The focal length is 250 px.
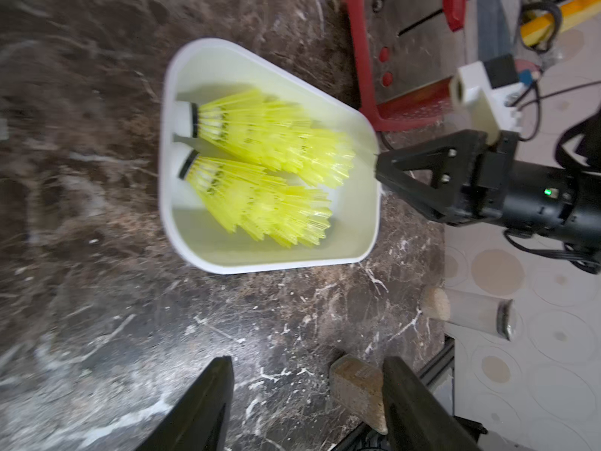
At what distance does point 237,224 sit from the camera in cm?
23.0

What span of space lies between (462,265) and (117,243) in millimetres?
742

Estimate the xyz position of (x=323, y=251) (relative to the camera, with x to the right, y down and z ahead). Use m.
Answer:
(0.027, 0.028, 0.297)

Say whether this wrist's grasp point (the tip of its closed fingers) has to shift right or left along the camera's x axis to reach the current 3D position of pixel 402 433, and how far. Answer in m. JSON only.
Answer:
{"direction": "right", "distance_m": 0.030}

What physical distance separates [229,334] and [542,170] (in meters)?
0.32

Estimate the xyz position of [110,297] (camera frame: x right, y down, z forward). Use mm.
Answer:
(-146, 52, 198)

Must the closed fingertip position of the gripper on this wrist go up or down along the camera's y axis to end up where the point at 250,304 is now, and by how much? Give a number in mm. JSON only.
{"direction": "down", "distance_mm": 30}

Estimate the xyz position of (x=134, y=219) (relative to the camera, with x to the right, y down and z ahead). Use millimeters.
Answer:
(-135, -5, 207)

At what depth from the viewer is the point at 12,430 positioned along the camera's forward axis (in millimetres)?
166

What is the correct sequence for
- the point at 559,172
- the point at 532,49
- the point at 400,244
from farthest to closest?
the point at 400,244 > the point at 532,49 > the point at 559,172

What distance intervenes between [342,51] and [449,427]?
1.378 ft

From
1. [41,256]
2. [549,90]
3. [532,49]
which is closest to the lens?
[41,256]

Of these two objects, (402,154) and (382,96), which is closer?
(402,154)

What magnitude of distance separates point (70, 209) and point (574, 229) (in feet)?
1.25

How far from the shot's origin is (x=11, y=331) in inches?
6.52

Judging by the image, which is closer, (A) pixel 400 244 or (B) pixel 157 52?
(B) pixel 157 52

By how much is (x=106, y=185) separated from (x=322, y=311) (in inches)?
10.79

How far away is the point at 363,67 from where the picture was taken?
350mm

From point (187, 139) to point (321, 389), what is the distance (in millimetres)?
335

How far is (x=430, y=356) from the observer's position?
1.918 feet

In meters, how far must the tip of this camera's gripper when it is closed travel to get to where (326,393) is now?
0.31

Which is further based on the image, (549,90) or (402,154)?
(549,90)

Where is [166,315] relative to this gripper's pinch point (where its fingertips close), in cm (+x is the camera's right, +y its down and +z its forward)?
(-11.9, 2.3, 12.8)

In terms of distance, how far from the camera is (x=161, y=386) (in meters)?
0.22

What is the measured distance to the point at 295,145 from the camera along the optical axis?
24.7 cm

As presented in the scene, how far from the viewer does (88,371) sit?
0.19 metres

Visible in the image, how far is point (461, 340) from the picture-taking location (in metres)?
0.67
